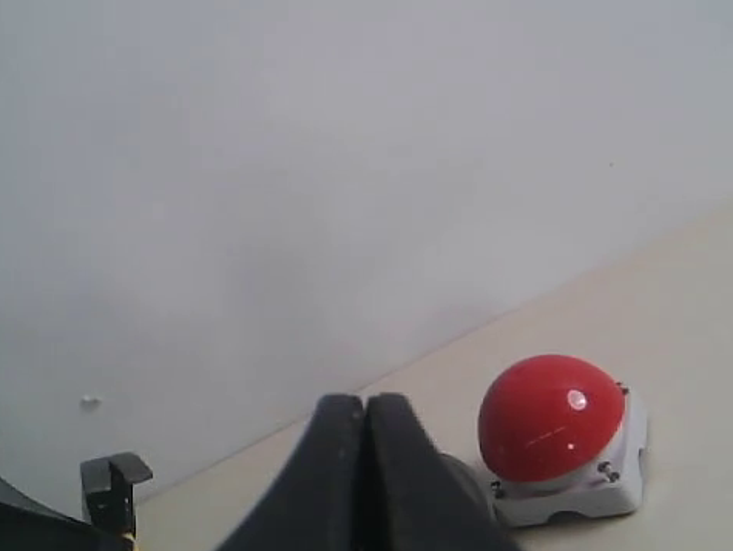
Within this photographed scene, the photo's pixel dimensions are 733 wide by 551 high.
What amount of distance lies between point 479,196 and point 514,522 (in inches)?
11.92

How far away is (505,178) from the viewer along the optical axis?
2.207ft

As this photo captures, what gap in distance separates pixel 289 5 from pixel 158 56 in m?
0.12

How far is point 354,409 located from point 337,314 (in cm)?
63.1

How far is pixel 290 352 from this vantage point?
764 millimetres

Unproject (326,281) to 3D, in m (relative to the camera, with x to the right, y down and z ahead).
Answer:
(-0.038, 0.006, 0.726)

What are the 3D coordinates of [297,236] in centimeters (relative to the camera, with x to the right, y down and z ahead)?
(-6.5, -3.6, 70.7)

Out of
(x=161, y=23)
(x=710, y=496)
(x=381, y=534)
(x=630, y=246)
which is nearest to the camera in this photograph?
(x=381, y=534)

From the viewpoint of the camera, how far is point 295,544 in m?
0.08

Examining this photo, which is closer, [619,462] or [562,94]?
[619,462]

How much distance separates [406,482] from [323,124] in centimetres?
59.0

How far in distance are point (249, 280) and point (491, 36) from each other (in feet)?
1.03

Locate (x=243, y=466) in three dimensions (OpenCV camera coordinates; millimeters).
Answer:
(-126, 195, 788)

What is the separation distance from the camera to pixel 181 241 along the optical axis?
71.4cm

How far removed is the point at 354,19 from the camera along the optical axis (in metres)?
0.62

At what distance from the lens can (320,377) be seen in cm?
77.5

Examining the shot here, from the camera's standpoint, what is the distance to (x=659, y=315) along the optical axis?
1.934ft

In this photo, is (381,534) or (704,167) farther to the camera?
(704,167)

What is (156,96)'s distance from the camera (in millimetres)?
653

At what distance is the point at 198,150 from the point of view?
673 millimetres

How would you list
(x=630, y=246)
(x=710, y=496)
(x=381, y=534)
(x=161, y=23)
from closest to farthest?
(x=381, y=534)
(x=710, y=496)
(x=161, y=23)
(x=630, y=246)

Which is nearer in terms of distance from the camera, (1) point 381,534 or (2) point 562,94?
(1) point 381,534

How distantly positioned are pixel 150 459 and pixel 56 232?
0.27 meters
